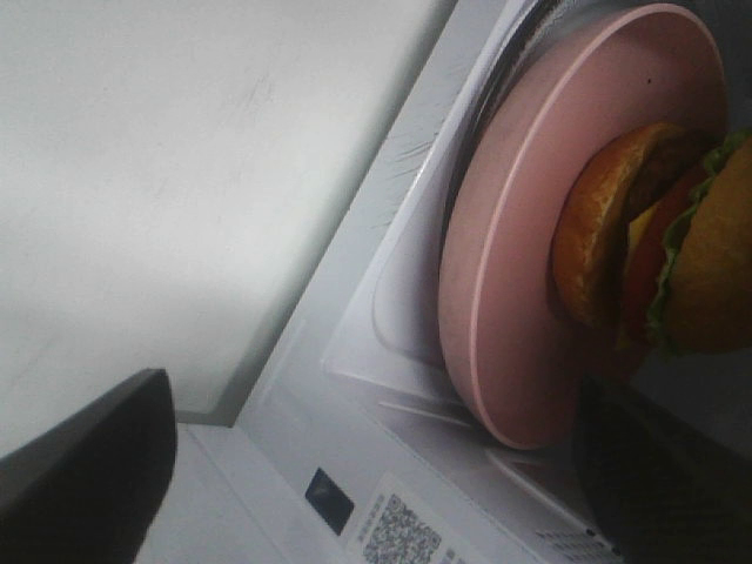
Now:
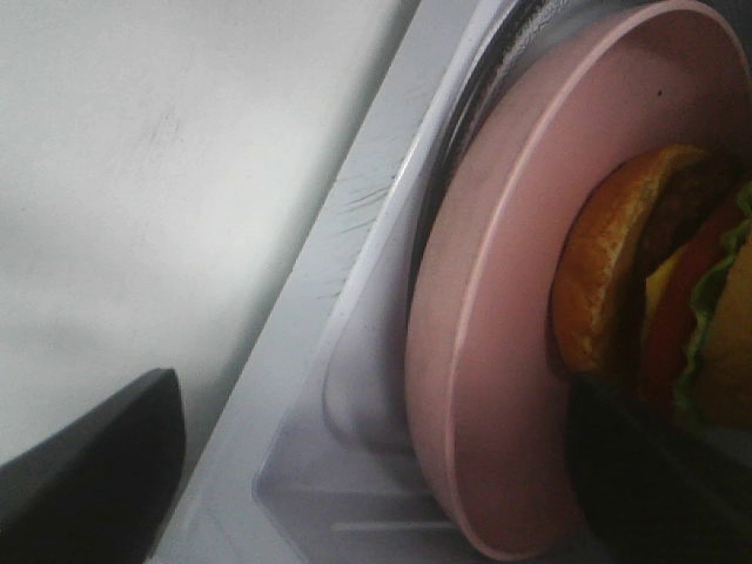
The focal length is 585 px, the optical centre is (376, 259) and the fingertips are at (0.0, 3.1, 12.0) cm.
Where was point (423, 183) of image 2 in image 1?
[457, 141]
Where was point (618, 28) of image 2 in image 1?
[615, 24]
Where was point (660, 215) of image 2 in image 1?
[643, 177]
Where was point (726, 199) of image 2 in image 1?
[695, 164]
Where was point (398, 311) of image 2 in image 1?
[431, 246]
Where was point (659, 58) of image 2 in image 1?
[649, 52]
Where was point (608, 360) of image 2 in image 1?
[596, 294]
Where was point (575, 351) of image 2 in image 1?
[570, 286]
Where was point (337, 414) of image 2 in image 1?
[382, 323]
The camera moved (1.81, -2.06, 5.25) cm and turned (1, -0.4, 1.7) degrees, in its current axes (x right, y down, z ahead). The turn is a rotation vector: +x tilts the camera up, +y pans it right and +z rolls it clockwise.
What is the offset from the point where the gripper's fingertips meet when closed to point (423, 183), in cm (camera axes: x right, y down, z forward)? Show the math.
Same point in image 1: (457, 141)
Lens distortion: small
With the camera's turn undone = (457, 141) rotated by (-1, 0.4, -1.7) degrees = (458, 149)
Parallax in x = 458 - 423 = 35 px
Pixels from centre = 458 - 376 = 82 px
Depth = (focal length · move right - pixels from centre · move ahead) / parallax = (585 · 1.81 - 82 · 5.25) / 35 = (1058.85 - 430.5) / 35 = 628.35 / 35 = 18.0 cm
Right of the camera = (x - centre x) · depth / focal length = (423 - 376) · 18.0 / 585 = 1.4 cm
Down from the camera = (y - centre y) · depth / focal length = (183 - 259) · 18.0 / 585 = -2.3 cm
Offset = (right, down, depth) - fingertips = (1.4, -2.3, 18.0) - (0.0, 3.1, 12.0) = (1.4, -5.4, 6.0) cm
Would the fingertips close on that exact spot? no
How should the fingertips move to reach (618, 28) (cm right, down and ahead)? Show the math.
Same point in image 1: (615, 24)
Lens distortion: small
With the camera's turn undone = (615, 24) rotated by (-1, 0.4, -1.7) degrees = (611, 28)
Parallax in x = 611 - 618 = -7 px, too small to triangulate
Depth by eye ≈ 15.8 cm
Right of the camera = (x - centre x) · depth / focal length = (618 - 376) · 15.8 / 585 = 6.5 cm
Down from the camera = (y - centre y) · depth / focal length = (28 - 259) · 15.8 / 585 = -6.2 cm
Offset = (right, down, depth) - fingertips = (6.5, -6.2, 15.8) - (0.0, 3.1, 12.0) = (6.5, -9.3, 3.8) cm
Would the fingertips close on that exact spot? no
